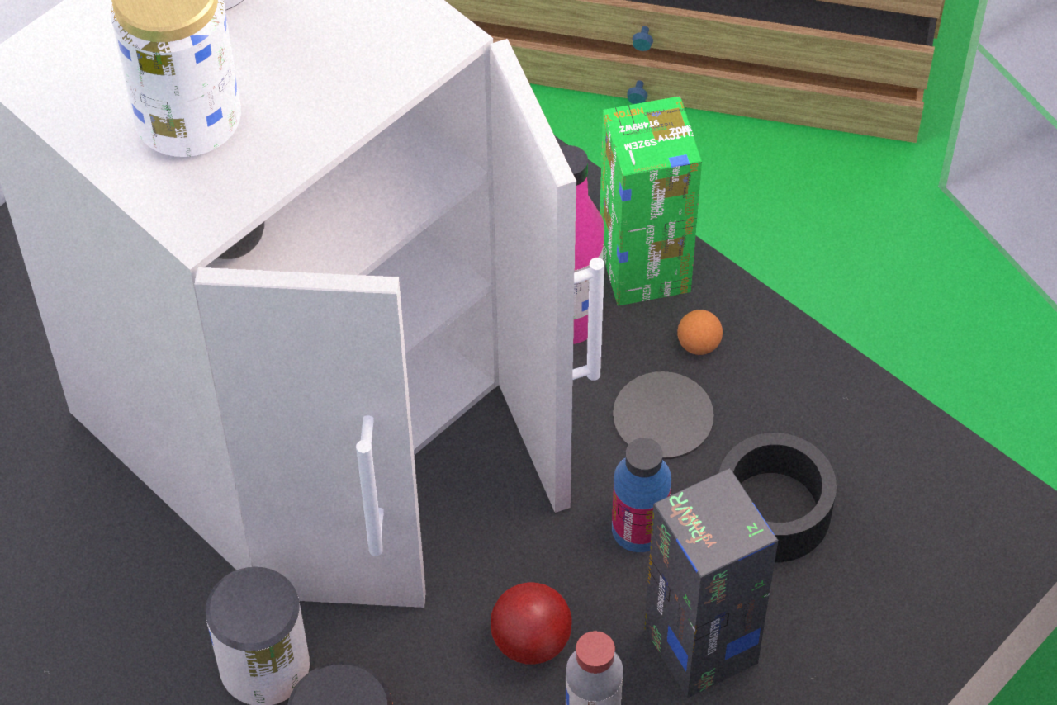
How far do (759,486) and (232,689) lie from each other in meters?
0.482

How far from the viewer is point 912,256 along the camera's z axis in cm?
320.6

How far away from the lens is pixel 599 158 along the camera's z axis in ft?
10.811

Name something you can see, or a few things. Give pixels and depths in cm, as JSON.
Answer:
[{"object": "coaster", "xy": [664, 413], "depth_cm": 218.4}, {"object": "bottle", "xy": [638, 493], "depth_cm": 203.7}]

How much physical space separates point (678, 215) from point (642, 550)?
0.952 ft

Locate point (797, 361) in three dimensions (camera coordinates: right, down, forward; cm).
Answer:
(23.9, 0.8, 221.8)

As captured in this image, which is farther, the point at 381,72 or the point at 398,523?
the point at 398,523

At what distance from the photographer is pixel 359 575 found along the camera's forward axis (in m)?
2.043

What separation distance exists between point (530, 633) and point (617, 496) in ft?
0.455

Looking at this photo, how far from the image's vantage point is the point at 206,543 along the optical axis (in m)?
2.121

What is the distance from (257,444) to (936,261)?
1524 millimetres

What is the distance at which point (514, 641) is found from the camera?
201.3cm

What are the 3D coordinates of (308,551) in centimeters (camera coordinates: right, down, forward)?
(-17.7, 16.0, 201.2)

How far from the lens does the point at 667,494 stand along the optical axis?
205.7 cm

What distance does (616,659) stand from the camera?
1953 mm

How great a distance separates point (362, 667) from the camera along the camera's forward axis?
202.0 cm

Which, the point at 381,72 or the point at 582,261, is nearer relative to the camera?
the point at 381,72

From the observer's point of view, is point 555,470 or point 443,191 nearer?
point 443,191
